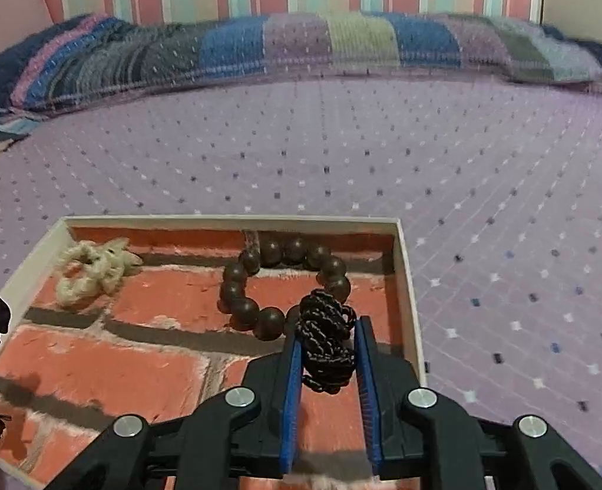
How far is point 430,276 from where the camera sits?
0.915 ft

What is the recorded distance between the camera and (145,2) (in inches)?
47.72

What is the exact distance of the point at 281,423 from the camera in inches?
2.67

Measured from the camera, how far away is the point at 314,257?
0.933 feet

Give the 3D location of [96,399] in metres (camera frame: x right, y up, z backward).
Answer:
(-0.140, -0.104, -0.202)

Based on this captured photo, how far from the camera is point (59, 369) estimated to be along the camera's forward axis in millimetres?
220

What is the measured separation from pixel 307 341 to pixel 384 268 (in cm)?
19.2

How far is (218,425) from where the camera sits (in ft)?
0.210

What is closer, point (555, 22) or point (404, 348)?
point (404, 348)

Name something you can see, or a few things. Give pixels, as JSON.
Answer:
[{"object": "black braided cord band", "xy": [325, 335]}]

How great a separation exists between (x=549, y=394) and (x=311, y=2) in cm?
150.5

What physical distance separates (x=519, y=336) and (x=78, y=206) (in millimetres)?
504

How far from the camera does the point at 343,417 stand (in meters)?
0.193

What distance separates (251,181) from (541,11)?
1638 millimetres

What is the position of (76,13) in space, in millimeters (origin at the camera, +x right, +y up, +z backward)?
(-1073, 1067, -1204)

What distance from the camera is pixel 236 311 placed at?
245mm

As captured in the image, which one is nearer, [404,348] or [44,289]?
[404,348]

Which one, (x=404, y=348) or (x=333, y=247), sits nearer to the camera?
(x=404, y=348)
